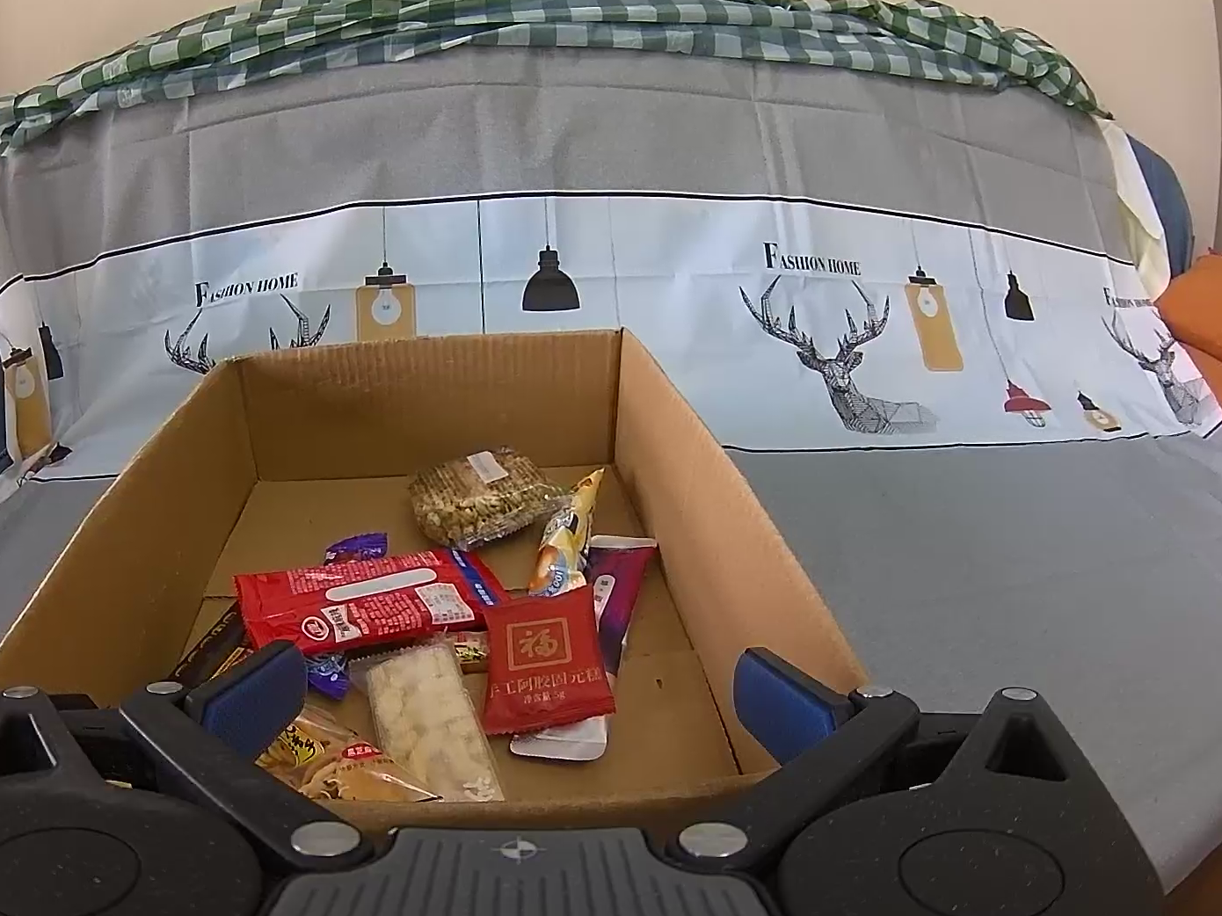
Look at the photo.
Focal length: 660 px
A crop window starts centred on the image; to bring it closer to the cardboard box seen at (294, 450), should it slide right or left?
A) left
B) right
A)
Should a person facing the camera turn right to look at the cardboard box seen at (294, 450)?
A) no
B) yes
B)
